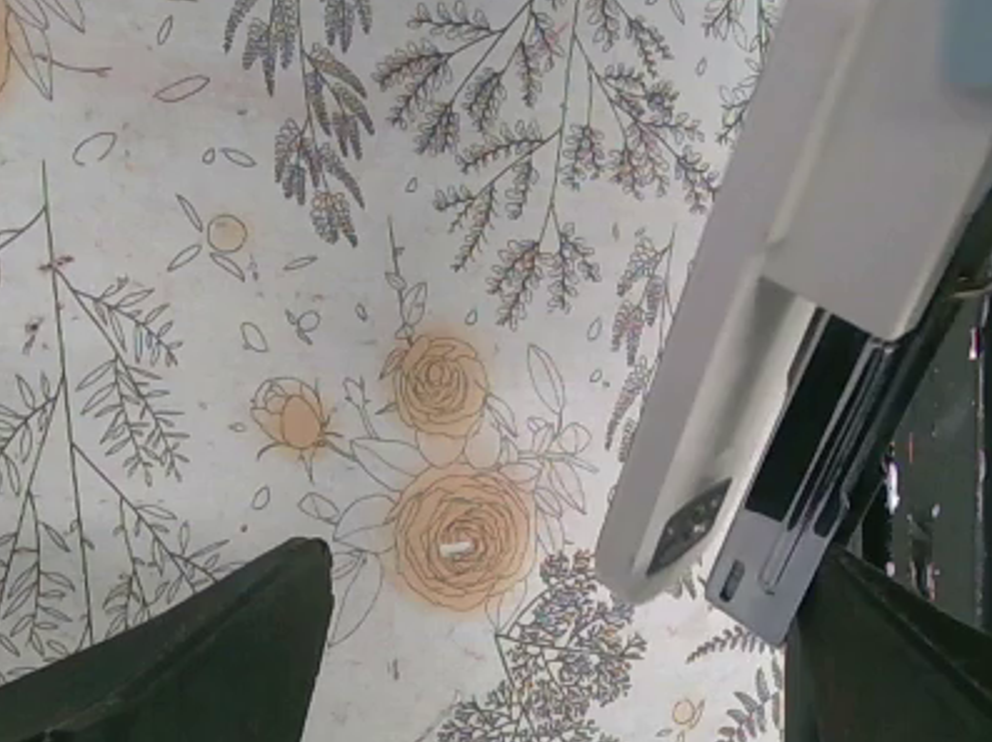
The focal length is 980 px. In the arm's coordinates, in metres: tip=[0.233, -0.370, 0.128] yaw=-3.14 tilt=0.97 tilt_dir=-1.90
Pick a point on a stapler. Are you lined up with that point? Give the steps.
Stapler: pixel (850, 198)
Where the gripper would land, going straight down: (555, 556)
Offset right in the image ≈ 0.013 m
Offset up in the image ≈ 0.045 m
Image right, in the arm's axes = (cos(yaw), sin(yaw)) = (cos(-3.14), sin(-3.14)) = (-1.000, -0.002)
Image up, in the arm's axes = (-sin(yaw), cos(yaw)) = (0.002, -1.000)
Move = offset right × image right + offset up × image up = 0.013 × (-1.000, -0.002) + 0.045 × (0.002, -1.000) = (-0.013, -0.045) m
Goal = tip + move = (0.233, -0.370) + (-0.013, -0.045) = (0.220, -0.415) m
Distance to move = √((-0.013)² + (-0.045)²) = 0.047 m
Lined up (within 0.02 m)? 0.047 ≥ 0.02, so no
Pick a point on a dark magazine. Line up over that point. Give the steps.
Dark magazine: pixel (800, 485)
Where the gripper would land, going straight down: (555, 556)
Offset right in the image ≈ 0.026 m
Offset up in the image ≈ 0.012 m
Image right, in the arm's axes = (cos(yaw), sin(yaw)) = (cos(-3.14), sin(-3.14)) = (-1.000, -0.002)
Image up, in the arm's axes = (-sin(yaw), cos(yaw)) = (0.002, -1.000)
Move = offset right × image right + offset up × image up = 0.026 × (-1.000, -0.002) + 0.012 × (0.002, -1.000) = (-0.026, -0.012) m
Goal = tip + move = (0.233, -0.370) + (-0.026, -0.012) = (0.207, -0.382) m
Distance to move = √((-0.026)² + (-0.012)²) = 0.029 m
Lined up before moving (within 0.02 m)? 0.029 ≥ 0.02, so no
